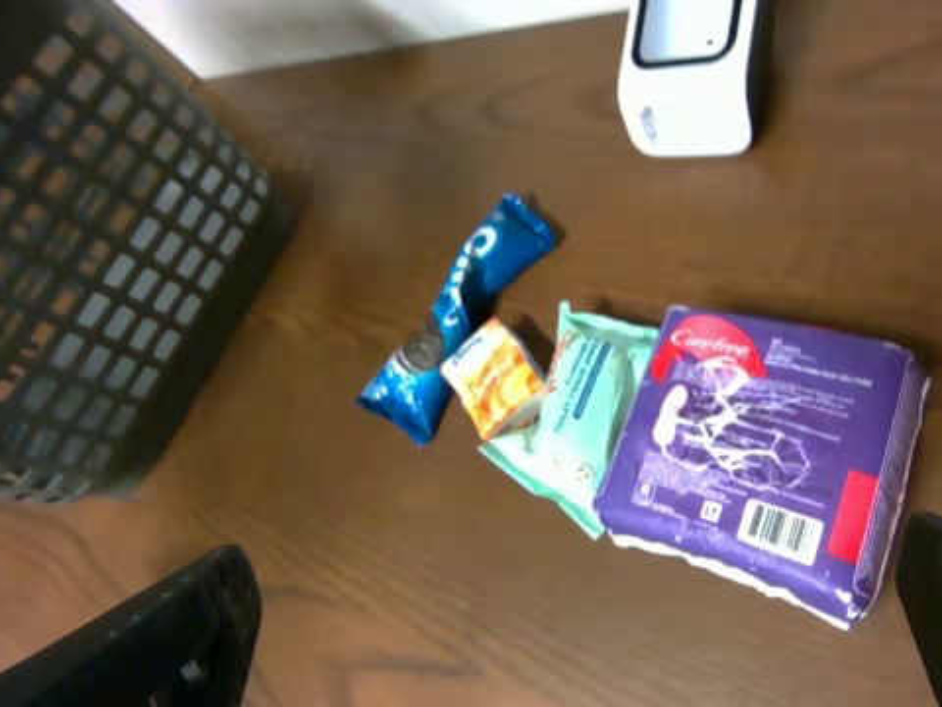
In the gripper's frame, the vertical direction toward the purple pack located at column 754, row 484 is down.
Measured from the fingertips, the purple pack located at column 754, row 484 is 0.201 metres away.
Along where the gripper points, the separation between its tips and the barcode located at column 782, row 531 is 0.138 metres.
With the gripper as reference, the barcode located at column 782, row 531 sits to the right.
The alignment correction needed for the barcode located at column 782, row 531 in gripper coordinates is 0.092 metres to the right and 0.107 metres down.
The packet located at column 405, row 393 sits 0.354 metres from the gripper's fingertips.
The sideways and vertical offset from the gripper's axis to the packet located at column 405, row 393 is 0.107 metres to the left and 0.135 metres down.
